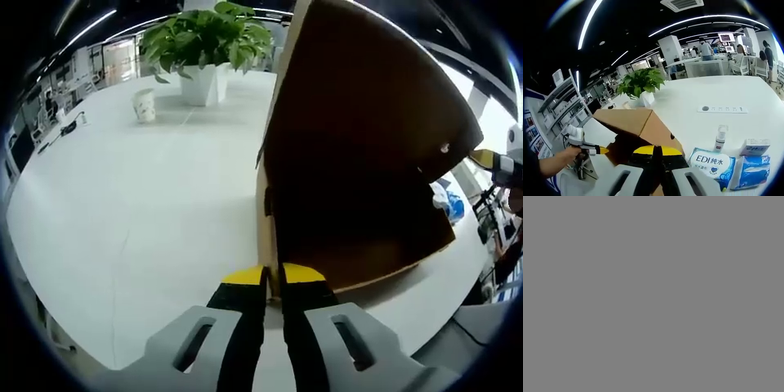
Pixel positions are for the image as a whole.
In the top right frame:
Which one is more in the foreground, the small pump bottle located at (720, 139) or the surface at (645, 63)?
The small pump bottle located at (720, 139).
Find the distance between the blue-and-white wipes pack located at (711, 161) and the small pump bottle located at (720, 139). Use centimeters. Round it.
~6 centimeters.
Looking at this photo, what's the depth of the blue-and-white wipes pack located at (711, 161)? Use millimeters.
~147 millimeters.
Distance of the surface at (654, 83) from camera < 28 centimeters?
No.
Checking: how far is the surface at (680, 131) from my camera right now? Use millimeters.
~367 millimeters.
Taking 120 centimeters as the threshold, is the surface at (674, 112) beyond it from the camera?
No.
